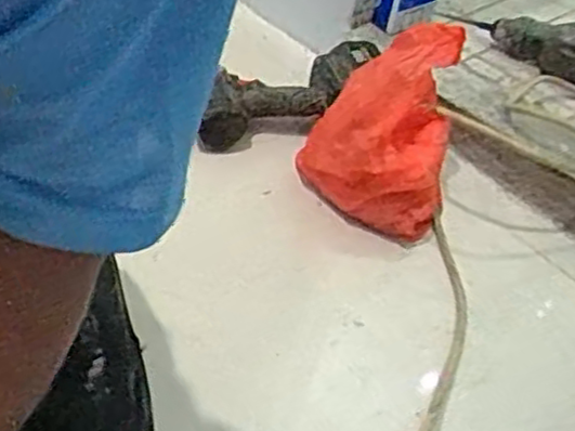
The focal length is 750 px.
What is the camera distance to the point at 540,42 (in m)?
1.061

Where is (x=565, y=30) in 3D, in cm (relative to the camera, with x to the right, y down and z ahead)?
(35.1, -23.6, 102.1)

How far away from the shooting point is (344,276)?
76.7 cm

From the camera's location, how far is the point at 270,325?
727mm

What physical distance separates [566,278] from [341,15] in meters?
0.427

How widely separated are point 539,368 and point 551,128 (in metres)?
0.277

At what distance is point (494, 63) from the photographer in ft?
3.601

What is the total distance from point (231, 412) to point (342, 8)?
566mm

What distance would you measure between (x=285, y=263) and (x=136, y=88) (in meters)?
0.537

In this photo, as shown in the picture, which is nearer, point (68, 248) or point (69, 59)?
point (69, 59)

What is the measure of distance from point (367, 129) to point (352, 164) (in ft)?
0.124

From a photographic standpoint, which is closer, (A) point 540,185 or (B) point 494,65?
(A) point 540,185

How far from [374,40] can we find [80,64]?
2.564ft

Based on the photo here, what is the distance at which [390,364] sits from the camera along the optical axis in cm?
70.2

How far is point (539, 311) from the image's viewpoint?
2.733ft

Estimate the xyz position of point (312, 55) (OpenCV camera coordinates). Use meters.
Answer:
(0.031, -0.215, 1.033)

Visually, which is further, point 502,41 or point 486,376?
point 502,41

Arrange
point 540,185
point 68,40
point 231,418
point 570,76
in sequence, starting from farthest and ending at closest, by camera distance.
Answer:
point 570,76, point 540,185, point 231,418, point 68,40

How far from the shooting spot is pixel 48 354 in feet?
1.017

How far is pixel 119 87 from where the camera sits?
25.1cm

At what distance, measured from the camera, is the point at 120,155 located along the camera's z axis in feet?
0.910

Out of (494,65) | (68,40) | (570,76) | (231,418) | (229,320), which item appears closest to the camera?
(68,40)

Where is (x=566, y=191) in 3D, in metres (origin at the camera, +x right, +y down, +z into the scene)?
(0.293, -0.025, 0.843)
